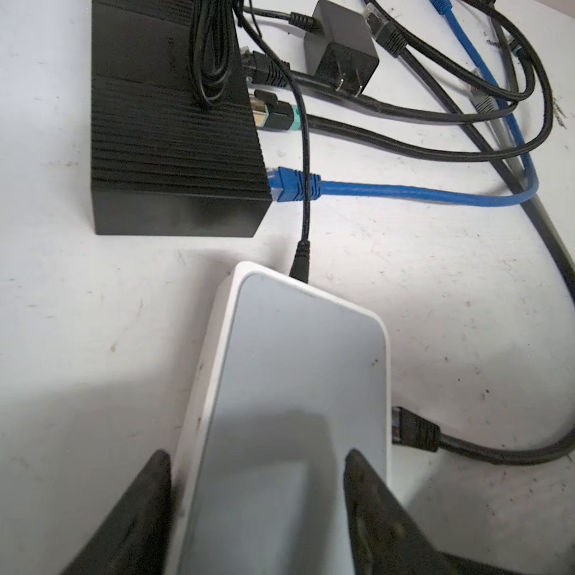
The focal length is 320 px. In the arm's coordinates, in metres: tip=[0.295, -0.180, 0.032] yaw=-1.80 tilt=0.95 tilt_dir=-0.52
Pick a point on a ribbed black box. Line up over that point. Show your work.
Ribbed black box: pixel (177, 168)
Spot straight below the gripper: (254, 467)
Offset right in the image ≈ -0.030 m
Offset up in the image ≈ 0.090 m
Image right, in the arm's axes = (cos(yaw), sin(yaw)) = (cos(-1.80), sin(-1.80)) = (-0.227, -0.974)
Image up, in the arm's axes = (-sin(yaw), cos(yaw)) = (0.974, -0.227)
Move = offset right · image right + offset up · image up = -0.030 · (-0.227, -0.974) + 0.090 · (0.974, -0.227) = (0.094, 0.009) m
New position = tip + move = (0.295, -0.180) + (0.094, 0.009) = (0.389, -0.171) m
Length of the move = √(0.094² + 0.009²) = 0.094 m
Lined up already (within 0.02 m)? 0.094 ≥ 0.02, so no
